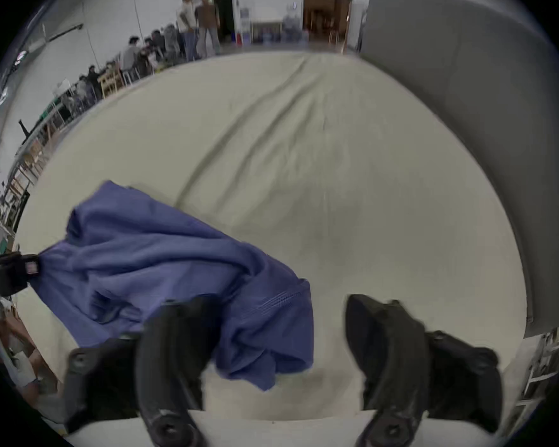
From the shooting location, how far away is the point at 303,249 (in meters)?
0.183

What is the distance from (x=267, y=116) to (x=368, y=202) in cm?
23.2

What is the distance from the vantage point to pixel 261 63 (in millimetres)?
478

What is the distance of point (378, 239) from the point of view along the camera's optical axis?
0.186 metres

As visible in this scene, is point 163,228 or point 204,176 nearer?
point 163,228

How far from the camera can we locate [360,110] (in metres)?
0.309

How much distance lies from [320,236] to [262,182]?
97mm

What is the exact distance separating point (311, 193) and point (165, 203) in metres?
0.190

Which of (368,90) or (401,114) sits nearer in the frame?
(401,114)

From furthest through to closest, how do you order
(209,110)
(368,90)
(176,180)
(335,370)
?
(368,90) → (209,110) → (176,180) → (335,370)

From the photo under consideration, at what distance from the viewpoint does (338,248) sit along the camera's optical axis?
0.183 metres

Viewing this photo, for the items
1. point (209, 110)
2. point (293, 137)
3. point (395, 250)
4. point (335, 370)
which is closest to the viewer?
point (335, 370)

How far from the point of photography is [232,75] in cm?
41.7

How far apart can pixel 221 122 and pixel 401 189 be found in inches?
12.63

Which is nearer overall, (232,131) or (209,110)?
(232,131)

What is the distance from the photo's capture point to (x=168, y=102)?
0.358m

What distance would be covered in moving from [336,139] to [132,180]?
0.346 metres

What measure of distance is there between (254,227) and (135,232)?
17.1 cm

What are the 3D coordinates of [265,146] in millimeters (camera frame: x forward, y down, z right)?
(250, -113, -21)

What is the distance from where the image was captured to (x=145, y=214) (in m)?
0.195

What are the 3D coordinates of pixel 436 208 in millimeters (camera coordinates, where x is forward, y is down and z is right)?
(205, -20, 240)

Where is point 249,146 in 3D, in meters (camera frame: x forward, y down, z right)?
(0.251, -0.115, -0.045)

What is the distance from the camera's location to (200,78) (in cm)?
42.6
